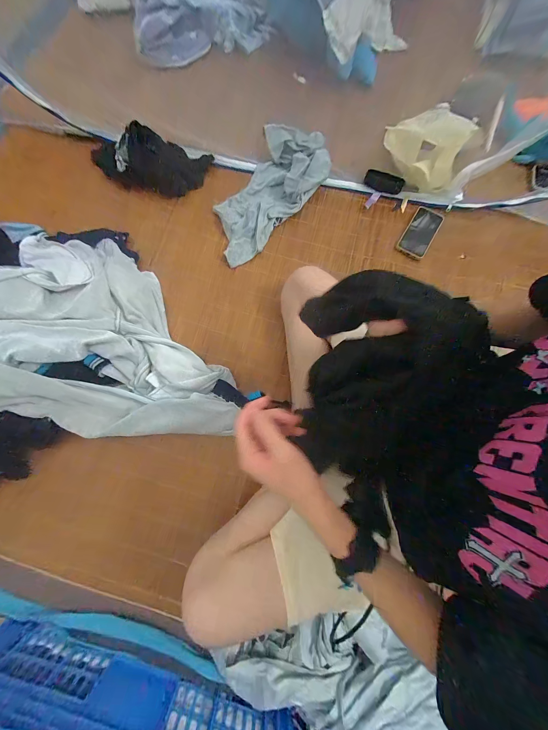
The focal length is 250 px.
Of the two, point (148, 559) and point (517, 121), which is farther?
point (517, 121)

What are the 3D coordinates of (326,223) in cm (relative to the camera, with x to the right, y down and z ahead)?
(14.8, -40.0, 70.9)

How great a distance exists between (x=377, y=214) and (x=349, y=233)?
0.098 metres

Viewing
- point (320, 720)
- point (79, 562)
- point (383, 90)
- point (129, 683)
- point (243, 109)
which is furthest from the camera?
point (243, 109)

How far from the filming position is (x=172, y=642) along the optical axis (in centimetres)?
45.3

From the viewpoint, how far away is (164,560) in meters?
0.502

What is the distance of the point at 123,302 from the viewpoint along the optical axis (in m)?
0.597

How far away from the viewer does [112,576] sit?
486 mm

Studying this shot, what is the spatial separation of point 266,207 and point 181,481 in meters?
0.720

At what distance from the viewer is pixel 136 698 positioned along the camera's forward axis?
39.5 cm

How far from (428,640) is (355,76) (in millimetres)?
1342

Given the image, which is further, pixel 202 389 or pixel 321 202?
pixel 321 202

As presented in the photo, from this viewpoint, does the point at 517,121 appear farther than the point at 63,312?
Yes

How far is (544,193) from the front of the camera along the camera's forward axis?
0.599 m

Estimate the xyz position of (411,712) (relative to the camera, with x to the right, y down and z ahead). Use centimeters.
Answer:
(21.9, 55.6, 40.1)

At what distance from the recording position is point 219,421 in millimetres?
518

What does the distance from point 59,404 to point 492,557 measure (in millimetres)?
689

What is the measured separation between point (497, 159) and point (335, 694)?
1108 mm

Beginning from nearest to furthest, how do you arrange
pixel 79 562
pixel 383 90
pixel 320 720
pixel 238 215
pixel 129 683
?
pixel 320 720, pixel 129 683, pixel 79 562, pixel 238 215, pixel 383 90

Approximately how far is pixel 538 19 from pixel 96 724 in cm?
176.2

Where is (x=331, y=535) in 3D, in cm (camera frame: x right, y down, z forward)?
(6.0, 17.6, 25.9)

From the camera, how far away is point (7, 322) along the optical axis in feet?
1.557

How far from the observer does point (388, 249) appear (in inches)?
27.09
